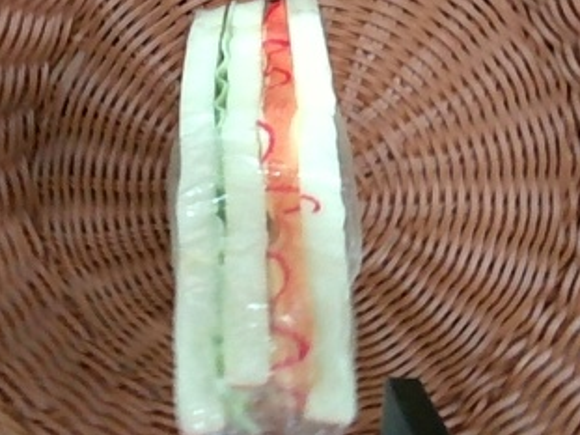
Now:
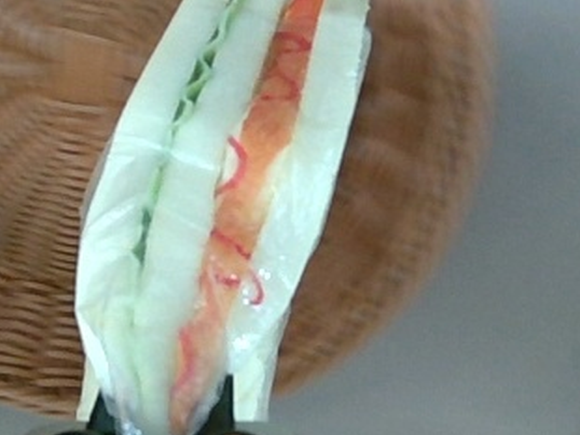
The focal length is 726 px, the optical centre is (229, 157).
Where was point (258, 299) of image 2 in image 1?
moved
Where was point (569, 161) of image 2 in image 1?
out of view
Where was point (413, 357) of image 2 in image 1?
out of view
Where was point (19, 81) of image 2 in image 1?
hidden
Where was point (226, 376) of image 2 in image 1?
moved
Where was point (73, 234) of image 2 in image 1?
hidden
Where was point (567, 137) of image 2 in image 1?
out of view
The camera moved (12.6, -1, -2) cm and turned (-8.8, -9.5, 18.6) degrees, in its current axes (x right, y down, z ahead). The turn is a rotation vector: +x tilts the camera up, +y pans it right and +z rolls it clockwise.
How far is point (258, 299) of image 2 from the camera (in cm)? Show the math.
In image 1: it moved, so can't triangulate
Depth ≈ 14.4 cm
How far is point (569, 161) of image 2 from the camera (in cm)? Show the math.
In image 1: out of view, so can't triangulate
Depth ≈ 29.6 cm
